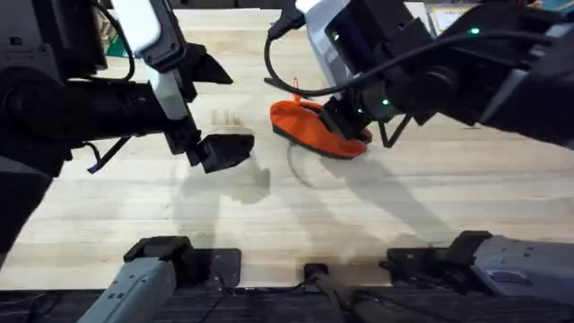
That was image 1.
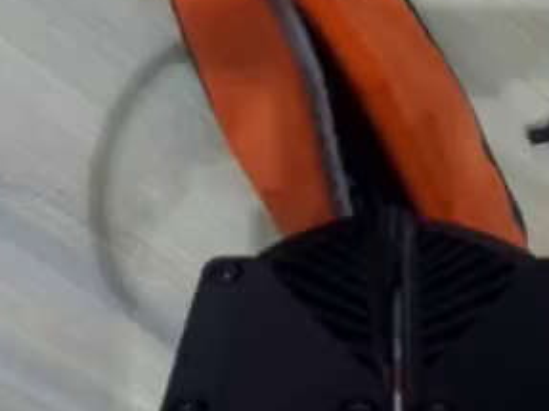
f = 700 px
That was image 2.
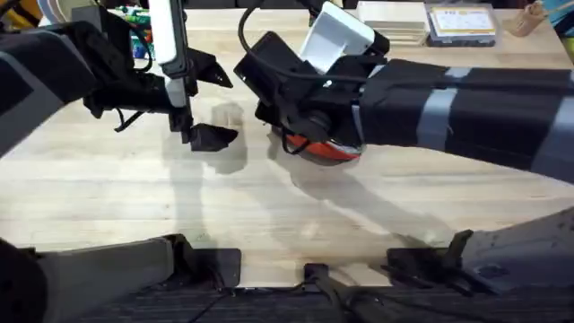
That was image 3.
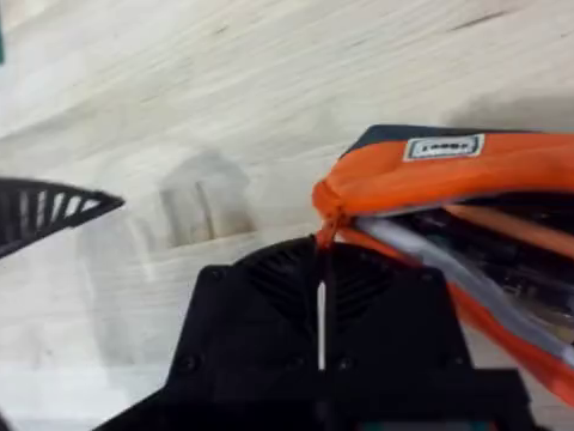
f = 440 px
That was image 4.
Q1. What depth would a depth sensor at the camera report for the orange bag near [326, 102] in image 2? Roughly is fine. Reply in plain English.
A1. 20 cm, roughly.

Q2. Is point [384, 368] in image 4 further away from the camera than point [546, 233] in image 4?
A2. no

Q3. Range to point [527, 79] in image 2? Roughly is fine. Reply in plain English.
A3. It's roughly 30 cm from the lens.

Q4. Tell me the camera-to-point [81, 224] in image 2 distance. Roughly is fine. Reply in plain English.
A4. Looks like 31 cm.

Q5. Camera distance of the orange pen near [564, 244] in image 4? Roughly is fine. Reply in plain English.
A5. I'd say 20 cm.

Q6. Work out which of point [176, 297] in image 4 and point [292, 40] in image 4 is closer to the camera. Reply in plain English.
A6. Point [292, 40] in image 4 is closer to the camera.

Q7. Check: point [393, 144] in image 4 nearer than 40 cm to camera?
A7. yes

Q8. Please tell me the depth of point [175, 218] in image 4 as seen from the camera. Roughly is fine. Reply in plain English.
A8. It's 35 cm away.

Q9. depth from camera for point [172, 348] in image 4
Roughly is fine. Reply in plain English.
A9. About 36 cm.

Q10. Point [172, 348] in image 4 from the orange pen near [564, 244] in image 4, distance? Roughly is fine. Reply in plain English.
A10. Somewhere around 29 cm.

